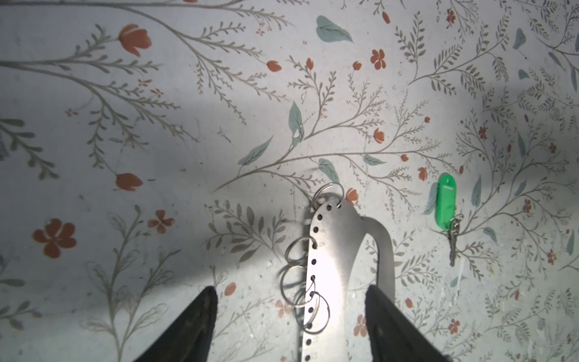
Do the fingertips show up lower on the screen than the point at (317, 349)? No.
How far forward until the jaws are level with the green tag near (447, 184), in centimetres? Approximately 10.5 cm.
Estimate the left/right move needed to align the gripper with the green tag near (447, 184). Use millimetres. 150 mm to the right.
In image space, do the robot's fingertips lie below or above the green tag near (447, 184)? Below.
